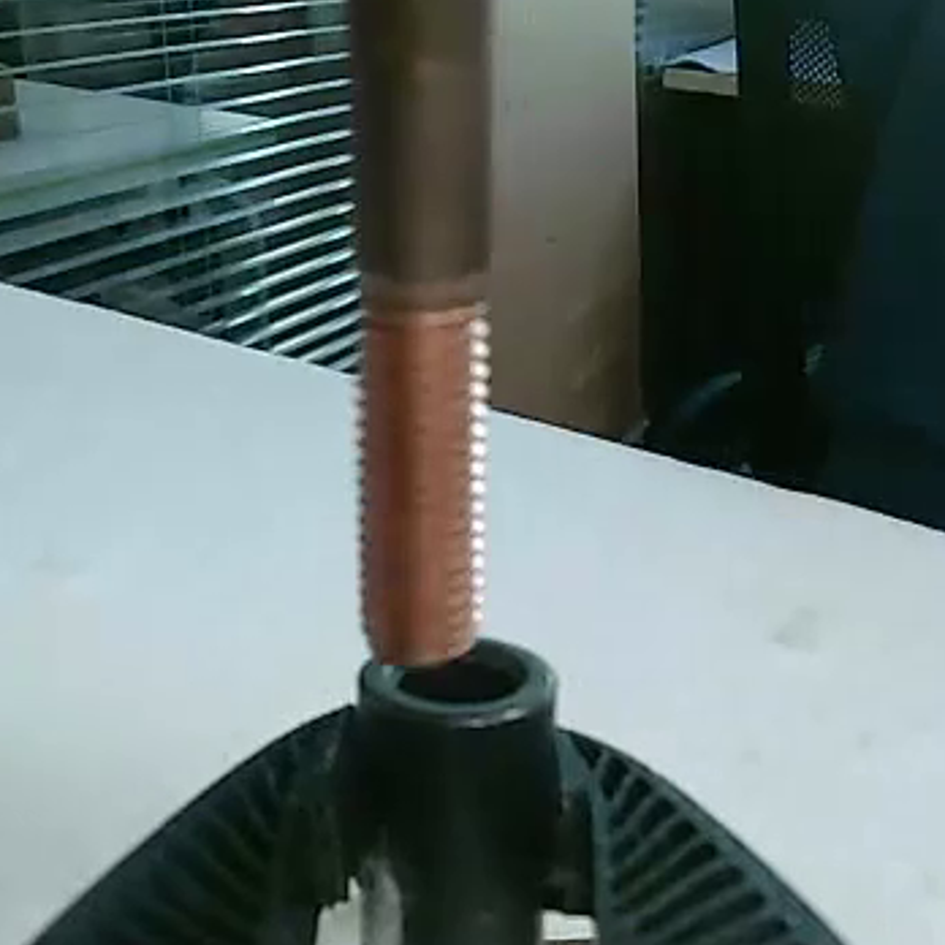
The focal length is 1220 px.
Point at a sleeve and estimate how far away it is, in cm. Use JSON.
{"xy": [457, 883], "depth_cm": 11.7}
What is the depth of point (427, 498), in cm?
10.1
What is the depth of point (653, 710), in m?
0.35
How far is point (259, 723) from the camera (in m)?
0.34
